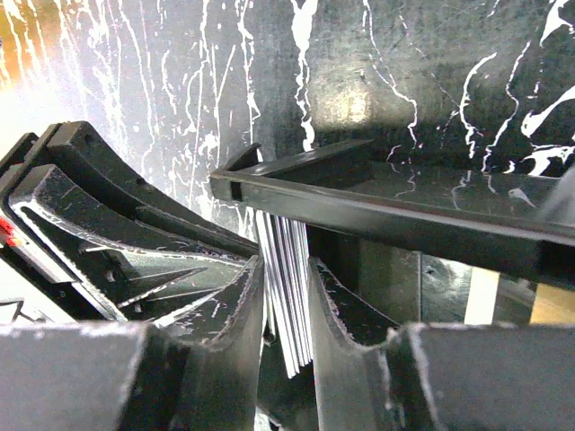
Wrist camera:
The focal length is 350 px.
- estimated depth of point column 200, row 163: 247 mm
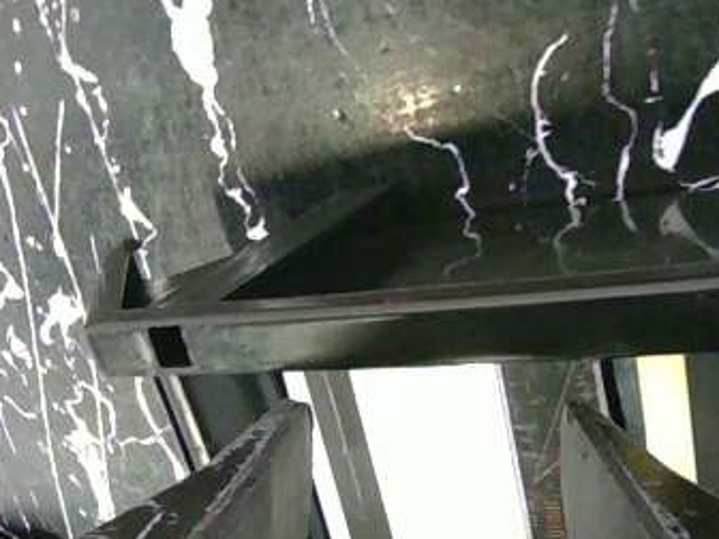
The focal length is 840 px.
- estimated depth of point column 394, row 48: 181 mm
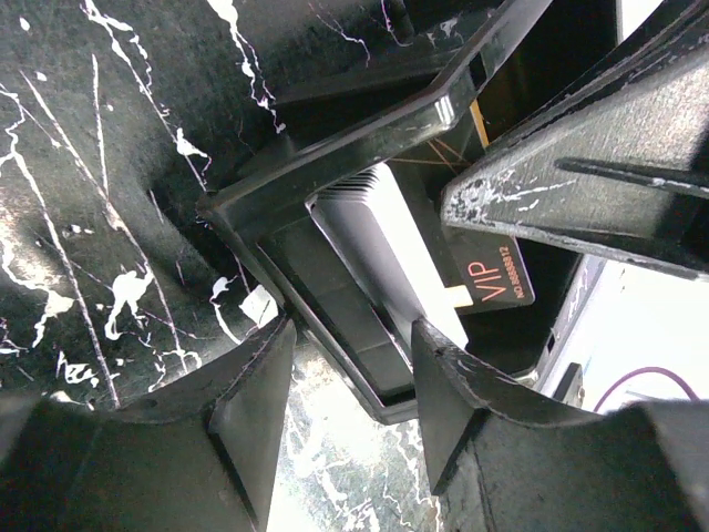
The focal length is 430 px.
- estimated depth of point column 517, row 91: 227 mm
